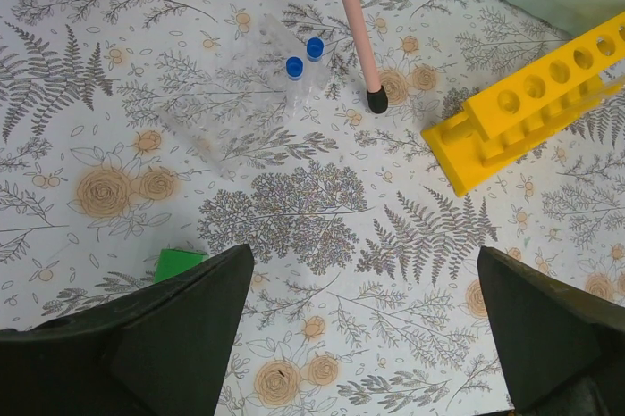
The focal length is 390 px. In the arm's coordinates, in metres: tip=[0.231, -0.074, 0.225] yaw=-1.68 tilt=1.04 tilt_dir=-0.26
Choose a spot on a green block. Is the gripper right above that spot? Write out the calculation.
Green block: pixel (176, 260)
Where the gripper would land: (308, 260)
Gap right in the image ≈ -0.104 m
Gap up in the image ≈ -0.001 m
Image right, in the arm's axes = (cos(yaw), sin(yaw)) = (cos(-1.68), sin(-1.68)) = (-0.109, -0.994)
Image up, in the arm's axes = (-sin(yaw), cos(yaw)) = (0.994, -0.109)
Move = gap right × image right + gap up × image up = -0.104 × (-0.109, -0.994) + (-0.001) × (0.994, -0.109) = (0.010, 0.103) m
New position = tip + move = (0.231, -0.074) + (0.010, 0.103) = (0.241, 0.029) m
Distance to move = √(0.010² + 0.103²) = 0.103 m
Lined up (within 0.02 m)? 0.103 ≥ 0.02, so no
